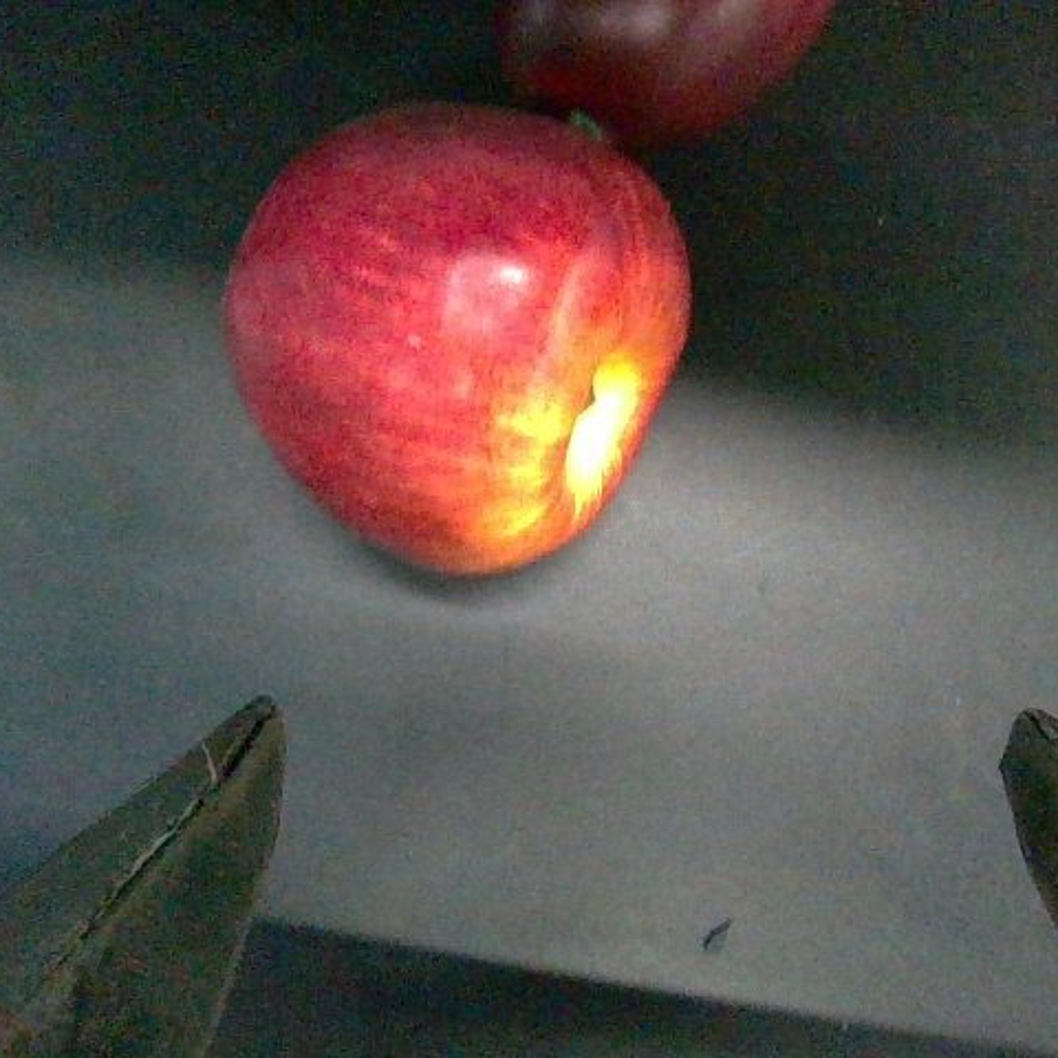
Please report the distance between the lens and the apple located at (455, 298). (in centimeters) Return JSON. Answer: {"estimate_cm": 12}
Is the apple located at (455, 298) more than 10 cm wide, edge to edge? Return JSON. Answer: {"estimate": false}
